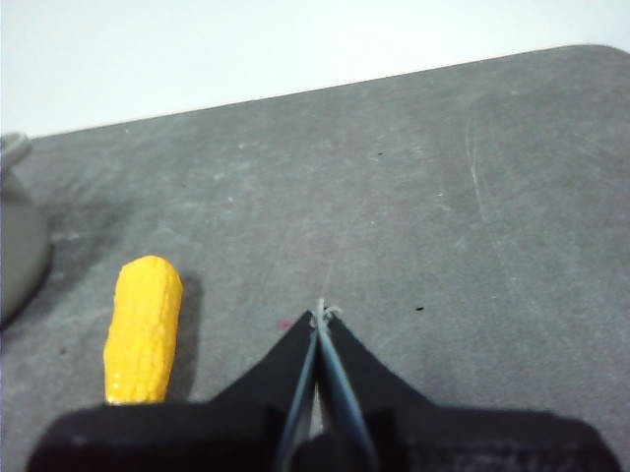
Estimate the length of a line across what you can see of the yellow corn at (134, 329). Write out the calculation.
Physical span ≈ 3.9 cm
Endpoints: (110, 326), (175, 335)
Span in the image = √((175 - 110)² + (335 - 326)²) = 66 px
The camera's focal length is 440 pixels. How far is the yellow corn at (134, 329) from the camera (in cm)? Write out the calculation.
Distance from the camera = focal length · physical span / span in the image = 440 · 3.9 / 66 = 26.0 cm
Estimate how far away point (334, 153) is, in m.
0.513
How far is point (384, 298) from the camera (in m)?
0.305
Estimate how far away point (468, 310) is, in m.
0.284
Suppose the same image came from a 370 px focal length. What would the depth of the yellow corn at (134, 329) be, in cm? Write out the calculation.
Distance from the camera = focal length · physical span / span in the image = 370 · 3.9 / 66 = 21.9 cm
